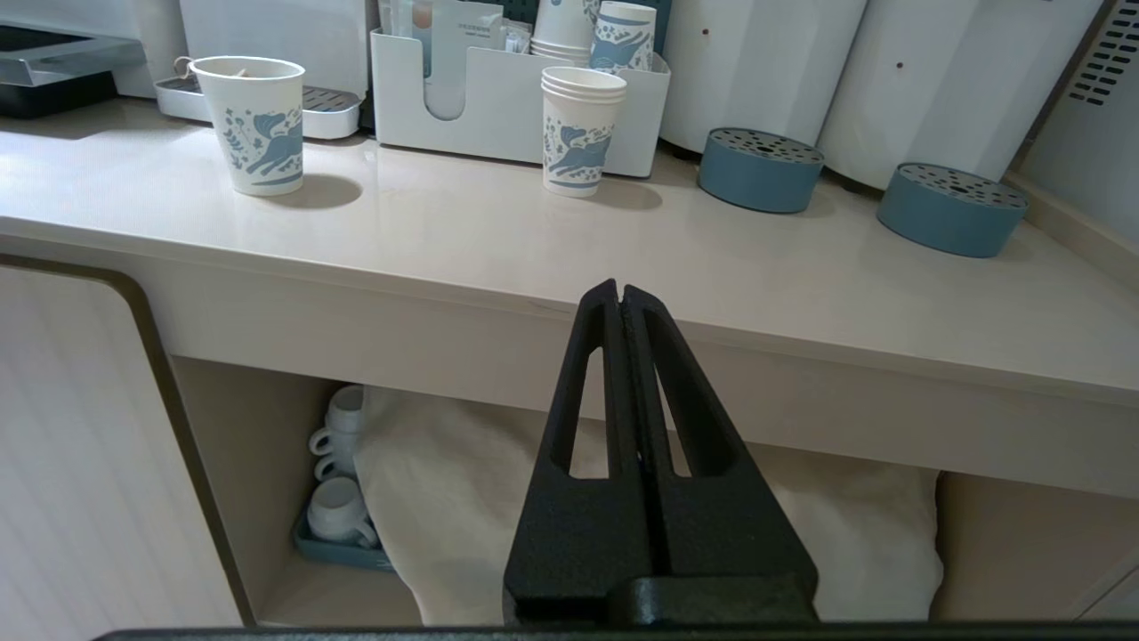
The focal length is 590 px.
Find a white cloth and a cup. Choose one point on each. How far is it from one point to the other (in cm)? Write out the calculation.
White cloth: pixel (445, 457), depth ≈ 67.4 cm
Cup: pixel (251, 85), depth ≈ 39.9 cm
Offset in the image plane ≈ 32.4 cm
Depth offset = 67.4 - 39.9 = 27.5 cm
Distance = √(offset in the image plane² + depth offset²) = √(32.4² + 27.5²) = 42.5 cm
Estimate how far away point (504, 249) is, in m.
0.430
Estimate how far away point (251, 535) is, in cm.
61.5
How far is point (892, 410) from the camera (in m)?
0.412
